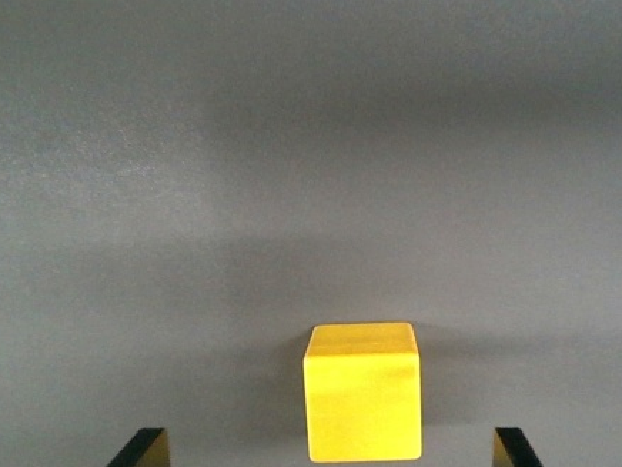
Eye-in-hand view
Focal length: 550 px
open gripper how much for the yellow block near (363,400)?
About 4.9 cm.
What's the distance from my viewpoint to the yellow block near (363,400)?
About 23.7 cm.
